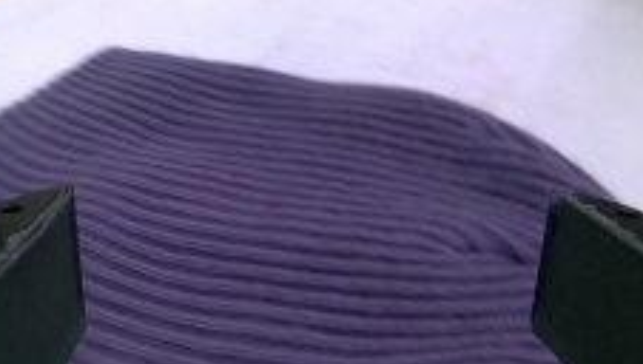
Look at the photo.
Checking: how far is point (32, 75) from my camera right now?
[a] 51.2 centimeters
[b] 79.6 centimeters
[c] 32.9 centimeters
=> [c]
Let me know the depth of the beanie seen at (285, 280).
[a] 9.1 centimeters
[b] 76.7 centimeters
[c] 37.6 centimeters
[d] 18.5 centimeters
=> [d]
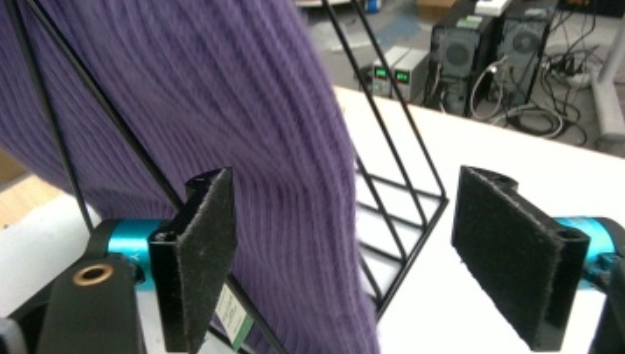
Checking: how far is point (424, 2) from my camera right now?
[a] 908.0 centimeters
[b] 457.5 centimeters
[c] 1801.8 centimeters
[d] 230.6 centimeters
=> [d]
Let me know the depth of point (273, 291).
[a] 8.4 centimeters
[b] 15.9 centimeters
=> [b]
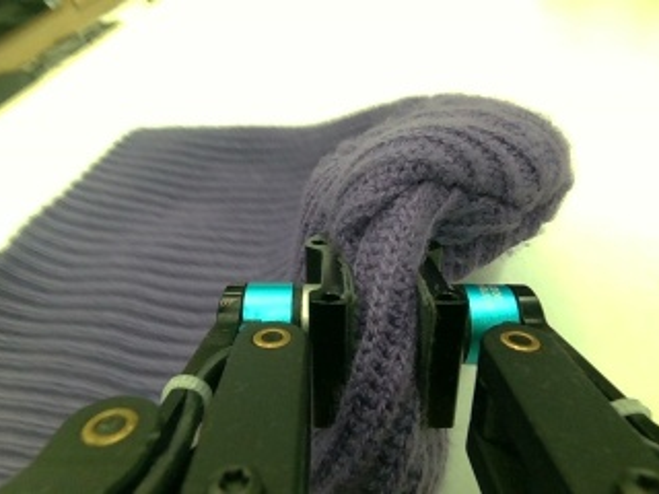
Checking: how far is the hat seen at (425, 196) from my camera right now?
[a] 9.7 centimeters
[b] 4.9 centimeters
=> [a]
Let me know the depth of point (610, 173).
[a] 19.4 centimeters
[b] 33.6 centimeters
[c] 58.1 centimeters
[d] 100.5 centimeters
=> [a]
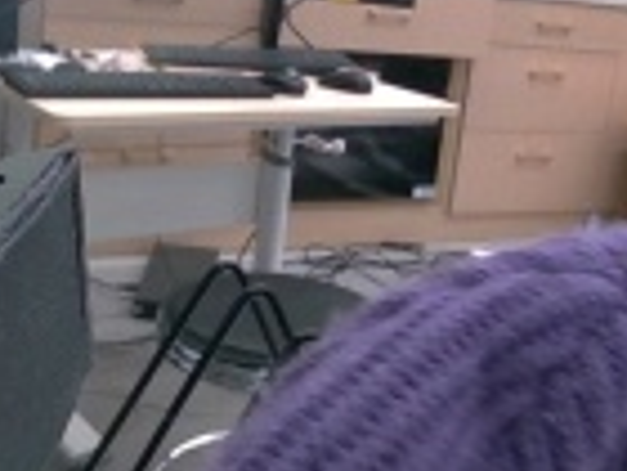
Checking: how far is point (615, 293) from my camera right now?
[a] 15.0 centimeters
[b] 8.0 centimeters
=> [a]
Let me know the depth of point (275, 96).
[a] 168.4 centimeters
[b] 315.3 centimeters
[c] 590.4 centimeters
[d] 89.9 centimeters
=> [a]
